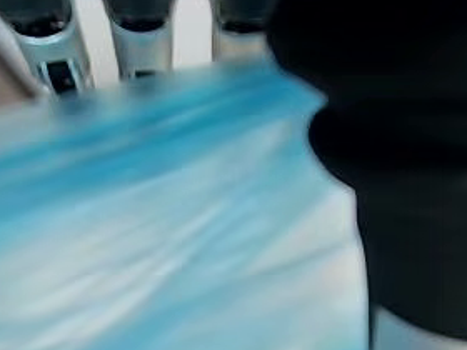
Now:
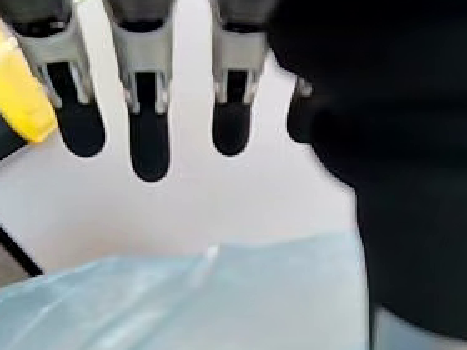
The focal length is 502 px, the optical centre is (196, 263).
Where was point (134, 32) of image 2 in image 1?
on the gripper
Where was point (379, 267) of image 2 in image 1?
on the gripper
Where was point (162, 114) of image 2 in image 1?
moved
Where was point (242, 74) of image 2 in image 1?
on the gripper
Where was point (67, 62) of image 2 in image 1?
on the gripper
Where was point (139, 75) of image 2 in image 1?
on the gripper
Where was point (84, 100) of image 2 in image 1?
on the gripper
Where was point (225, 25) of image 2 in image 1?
on the gripper
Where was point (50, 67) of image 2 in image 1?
on the gripper
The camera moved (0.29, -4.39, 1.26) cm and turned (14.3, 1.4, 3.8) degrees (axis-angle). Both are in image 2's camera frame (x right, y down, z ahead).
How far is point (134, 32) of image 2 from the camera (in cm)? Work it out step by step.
Same point in image 1: it moves with the camera, so can't triangulate
Depth by eye ≈ 13.0 cm
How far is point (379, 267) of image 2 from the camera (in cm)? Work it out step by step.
Same point in image 1: it moves with the camera, so can't triangulate
Depth by eye ≈ 5.8 cm
